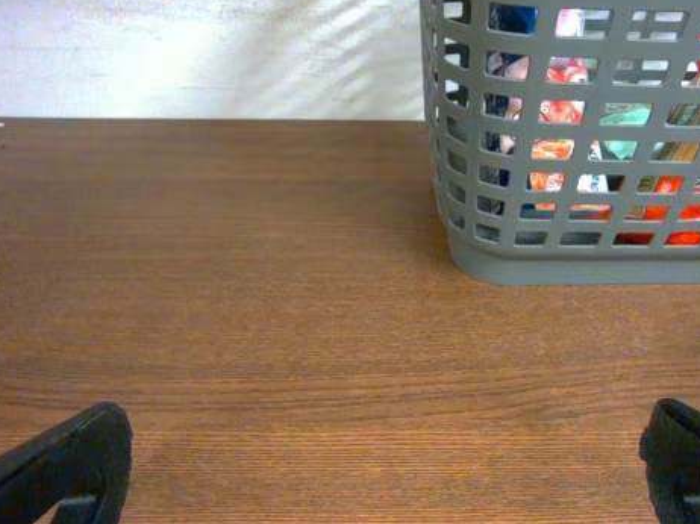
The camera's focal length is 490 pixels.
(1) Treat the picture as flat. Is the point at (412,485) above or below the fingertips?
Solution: below
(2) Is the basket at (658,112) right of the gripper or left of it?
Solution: right
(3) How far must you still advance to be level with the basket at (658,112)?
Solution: approximately 20.0 centimetres
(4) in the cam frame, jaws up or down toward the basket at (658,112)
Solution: up
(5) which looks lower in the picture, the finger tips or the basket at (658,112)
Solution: the finger tips
